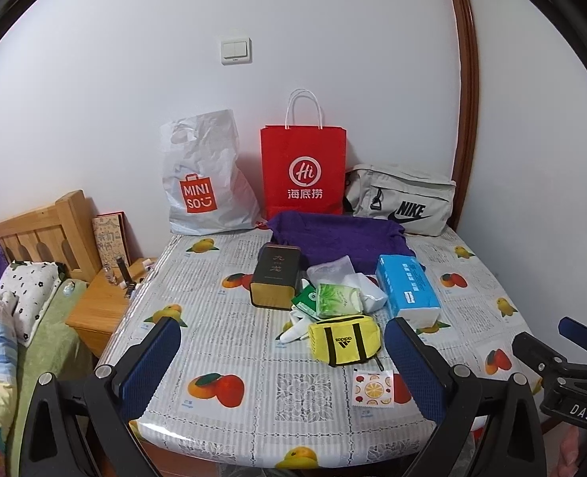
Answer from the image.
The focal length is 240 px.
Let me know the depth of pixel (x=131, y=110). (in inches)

23.1 inches.

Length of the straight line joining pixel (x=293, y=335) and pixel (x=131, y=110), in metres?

0.819 metres.

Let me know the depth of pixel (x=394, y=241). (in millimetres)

607 millimetres.

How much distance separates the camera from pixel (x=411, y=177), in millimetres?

638 millimetres.

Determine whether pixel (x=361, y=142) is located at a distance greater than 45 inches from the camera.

No.

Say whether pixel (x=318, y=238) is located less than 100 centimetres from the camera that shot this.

Yes.

